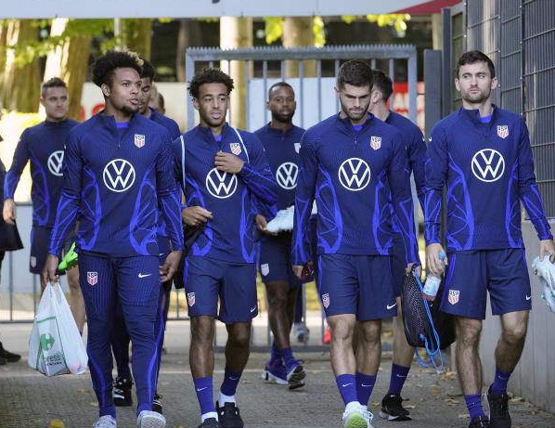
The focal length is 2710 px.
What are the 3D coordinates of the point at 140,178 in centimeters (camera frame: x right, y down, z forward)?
(-76, -20, 1501)

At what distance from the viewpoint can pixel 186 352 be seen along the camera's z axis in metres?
25.1

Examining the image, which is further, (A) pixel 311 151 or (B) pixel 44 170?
(B) pixel 44 170

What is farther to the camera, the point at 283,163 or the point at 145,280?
the point at 283,163

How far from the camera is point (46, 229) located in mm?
21292

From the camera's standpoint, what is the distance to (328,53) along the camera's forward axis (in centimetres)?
2289

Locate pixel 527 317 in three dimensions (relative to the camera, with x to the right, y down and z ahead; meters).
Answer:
(1.39, 0.57, 15.08)

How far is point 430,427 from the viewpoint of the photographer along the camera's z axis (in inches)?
638

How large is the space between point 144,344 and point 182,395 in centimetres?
414

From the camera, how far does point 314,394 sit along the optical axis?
1922 centimetres

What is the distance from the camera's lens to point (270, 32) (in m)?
43.5

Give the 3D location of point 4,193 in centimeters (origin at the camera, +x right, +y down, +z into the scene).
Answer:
(-220, -16, 2188)

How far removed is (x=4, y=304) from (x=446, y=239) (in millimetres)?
17355

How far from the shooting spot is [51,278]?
15.2 metres

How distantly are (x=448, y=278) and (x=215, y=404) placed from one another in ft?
7.88

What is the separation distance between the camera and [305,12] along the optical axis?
21.5m

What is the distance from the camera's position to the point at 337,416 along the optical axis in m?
17.2

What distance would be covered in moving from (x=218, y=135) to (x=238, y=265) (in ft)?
2.69

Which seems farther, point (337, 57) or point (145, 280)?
point (337, 57)

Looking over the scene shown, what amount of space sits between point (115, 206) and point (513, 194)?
2216mm

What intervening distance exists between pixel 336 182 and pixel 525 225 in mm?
3249
